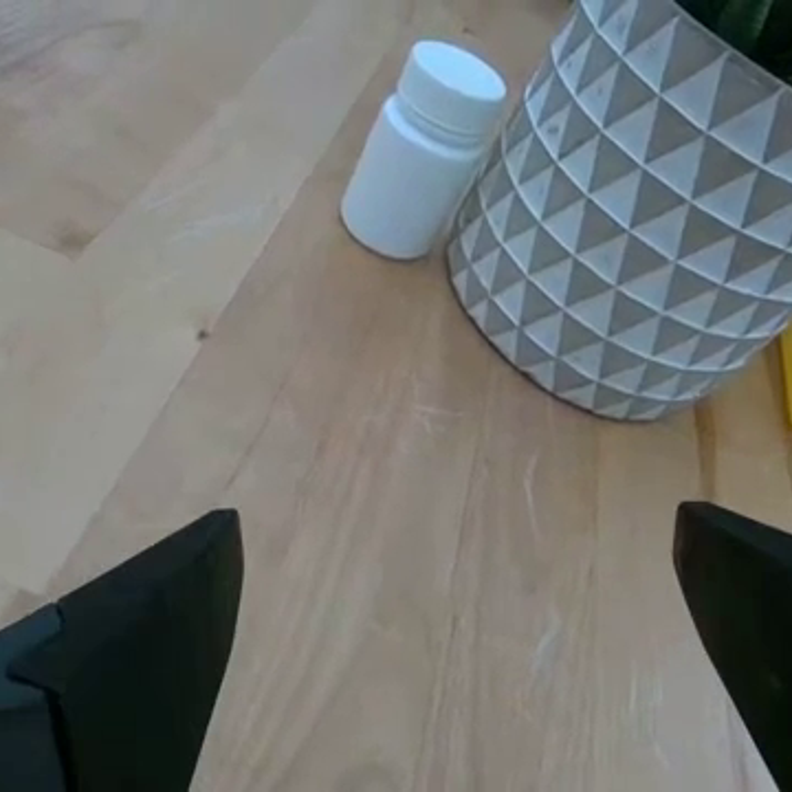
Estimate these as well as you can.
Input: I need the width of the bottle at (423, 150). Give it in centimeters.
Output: 3.9 centimeters
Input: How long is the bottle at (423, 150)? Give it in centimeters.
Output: 7.7 centimeters
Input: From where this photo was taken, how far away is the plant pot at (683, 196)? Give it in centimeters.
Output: 20.5 centimeters
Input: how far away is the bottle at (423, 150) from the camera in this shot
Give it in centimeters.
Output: 24.5 centimeters
